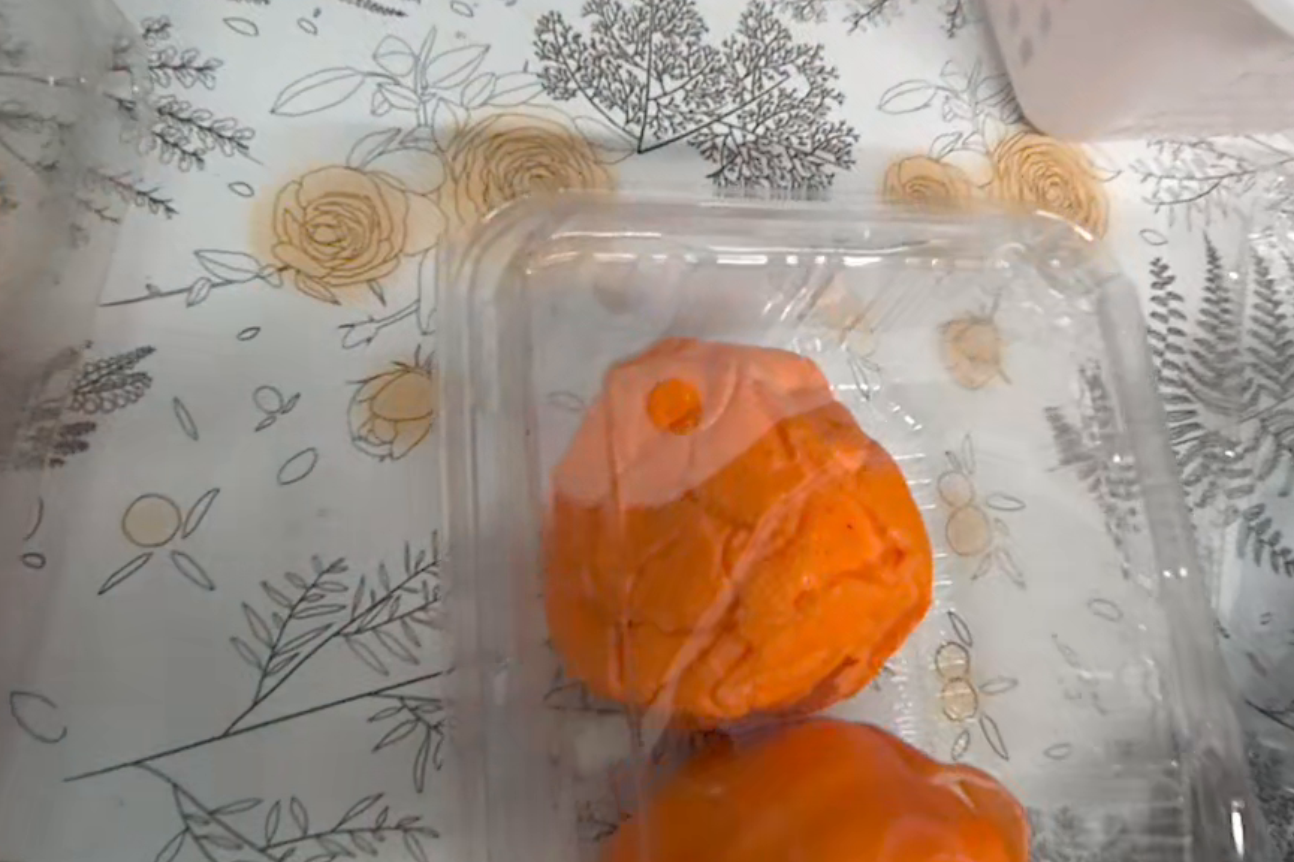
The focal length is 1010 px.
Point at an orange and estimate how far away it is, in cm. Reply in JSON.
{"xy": [735, 540], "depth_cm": 16.9}
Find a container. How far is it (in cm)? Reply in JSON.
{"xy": [965, 323], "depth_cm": 26.2}
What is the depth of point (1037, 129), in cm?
29.2
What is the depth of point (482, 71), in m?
0.24
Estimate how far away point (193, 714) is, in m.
0.18
